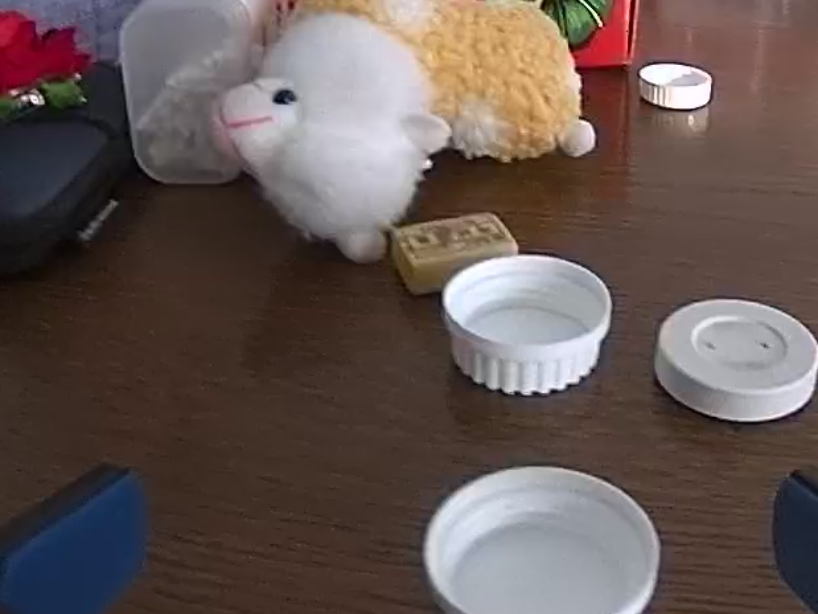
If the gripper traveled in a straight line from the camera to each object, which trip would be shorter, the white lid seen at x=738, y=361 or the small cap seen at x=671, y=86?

The white lid

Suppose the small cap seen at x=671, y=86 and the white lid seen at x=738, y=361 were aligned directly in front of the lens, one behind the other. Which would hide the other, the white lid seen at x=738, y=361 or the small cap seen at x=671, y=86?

The white lid

